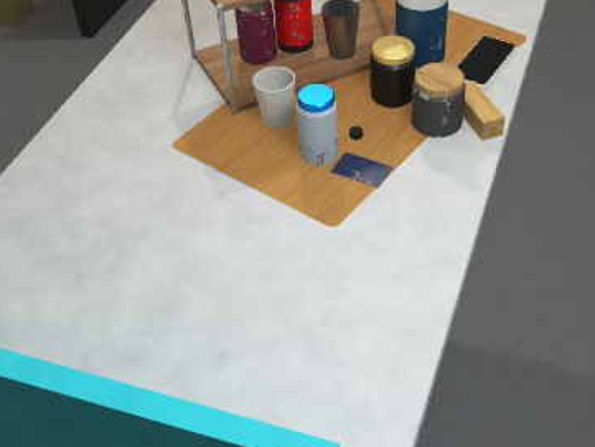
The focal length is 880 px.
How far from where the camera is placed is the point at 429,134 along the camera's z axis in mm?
1427

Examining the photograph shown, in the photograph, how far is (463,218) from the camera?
4.269ft

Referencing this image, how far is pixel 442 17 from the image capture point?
144.9 centimetres

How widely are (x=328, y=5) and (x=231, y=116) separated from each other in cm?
27.0

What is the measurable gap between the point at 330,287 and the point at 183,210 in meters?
0.277

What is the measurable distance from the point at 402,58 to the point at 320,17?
1.057 ft

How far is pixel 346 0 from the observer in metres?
1.559

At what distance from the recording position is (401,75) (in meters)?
1.444

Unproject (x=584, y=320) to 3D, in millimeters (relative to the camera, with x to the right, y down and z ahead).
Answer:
(746, 251, 2271)

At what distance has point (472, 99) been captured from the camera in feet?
4.720

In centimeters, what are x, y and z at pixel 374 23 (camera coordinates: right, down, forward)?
(14.8, -38.1, 166.4)

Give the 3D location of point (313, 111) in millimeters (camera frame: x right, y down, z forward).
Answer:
(25, -170, 1324)

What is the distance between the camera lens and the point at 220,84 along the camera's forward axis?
155.4 cm

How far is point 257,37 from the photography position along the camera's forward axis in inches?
60.71

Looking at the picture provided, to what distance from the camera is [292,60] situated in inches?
62.80
